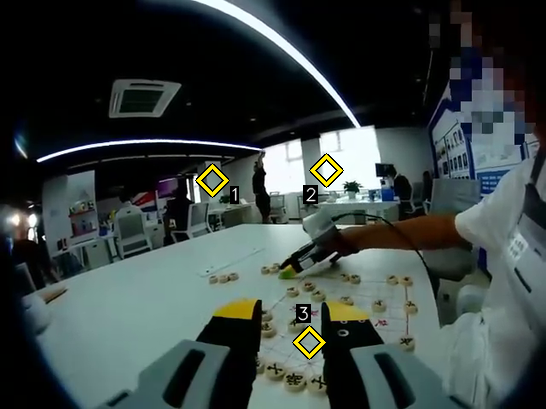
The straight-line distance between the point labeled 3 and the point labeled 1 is 6910 millimetres.
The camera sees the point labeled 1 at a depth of 6301 millimetres.
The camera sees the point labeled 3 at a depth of 218 millimetres.
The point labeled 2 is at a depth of 4781 millimetres.
